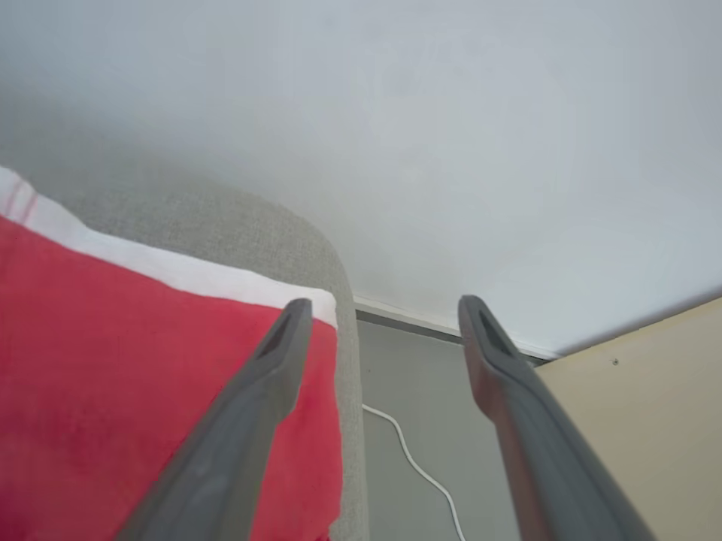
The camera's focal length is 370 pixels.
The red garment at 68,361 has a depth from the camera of 158 millimeters.
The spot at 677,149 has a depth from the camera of 381 millimeters.
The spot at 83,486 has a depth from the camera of 142 millimeters.
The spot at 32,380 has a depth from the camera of 148 millimeters.
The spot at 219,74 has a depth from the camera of 348 millimeters.
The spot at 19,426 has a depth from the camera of 140 millimeters.
